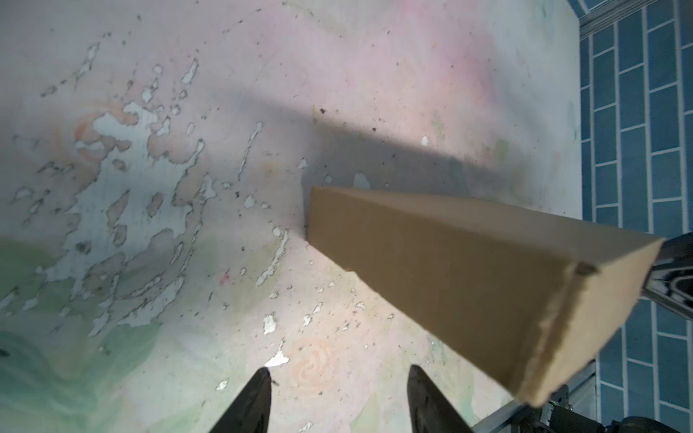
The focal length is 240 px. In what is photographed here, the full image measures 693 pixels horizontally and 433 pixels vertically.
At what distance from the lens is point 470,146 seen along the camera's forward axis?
305mm

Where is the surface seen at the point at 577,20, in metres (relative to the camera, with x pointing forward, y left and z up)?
(0.544, -0.535, 0.451)

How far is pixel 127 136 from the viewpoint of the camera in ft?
0.422

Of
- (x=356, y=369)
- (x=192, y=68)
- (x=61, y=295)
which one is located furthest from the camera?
(x=356, y=369)

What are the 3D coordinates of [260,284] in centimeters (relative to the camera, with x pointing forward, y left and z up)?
(16.3, 5.1, -3.0)

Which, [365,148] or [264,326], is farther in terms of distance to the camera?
[365,148]

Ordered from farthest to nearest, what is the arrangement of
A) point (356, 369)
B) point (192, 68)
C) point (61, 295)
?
point (356, 369) > point (192, 68) > point (61, 295)

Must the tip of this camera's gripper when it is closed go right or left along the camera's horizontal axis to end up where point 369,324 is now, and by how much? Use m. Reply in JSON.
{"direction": "right", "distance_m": 0.029}

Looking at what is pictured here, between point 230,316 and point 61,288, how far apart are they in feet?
0.255

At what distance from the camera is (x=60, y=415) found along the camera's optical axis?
11.3 cm

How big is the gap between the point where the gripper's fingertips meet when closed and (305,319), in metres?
0.089

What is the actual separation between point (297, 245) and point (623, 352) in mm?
774

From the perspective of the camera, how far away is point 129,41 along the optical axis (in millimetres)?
130

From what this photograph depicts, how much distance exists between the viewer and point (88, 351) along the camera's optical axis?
11.9 centimetres

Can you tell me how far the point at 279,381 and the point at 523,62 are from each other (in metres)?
0.544

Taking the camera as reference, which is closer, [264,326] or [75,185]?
[75,185]

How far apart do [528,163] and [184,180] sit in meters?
0.483

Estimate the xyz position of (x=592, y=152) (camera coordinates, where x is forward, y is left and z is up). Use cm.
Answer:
(58.6, -61.6, 19.2)

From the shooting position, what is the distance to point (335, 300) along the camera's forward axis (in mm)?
194

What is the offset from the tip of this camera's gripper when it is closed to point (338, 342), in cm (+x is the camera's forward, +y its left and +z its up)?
(10.0, -0.2, -2.8)

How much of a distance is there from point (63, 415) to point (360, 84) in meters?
0.270

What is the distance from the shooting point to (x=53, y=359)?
0.369 feet

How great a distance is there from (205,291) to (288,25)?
0.600ft

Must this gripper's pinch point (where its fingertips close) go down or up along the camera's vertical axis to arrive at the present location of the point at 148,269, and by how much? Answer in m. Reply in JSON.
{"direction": "up", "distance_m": 0.034}

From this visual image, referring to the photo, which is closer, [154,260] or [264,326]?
[154,260]

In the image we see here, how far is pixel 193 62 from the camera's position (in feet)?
0.477

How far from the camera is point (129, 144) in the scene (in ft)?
0.423
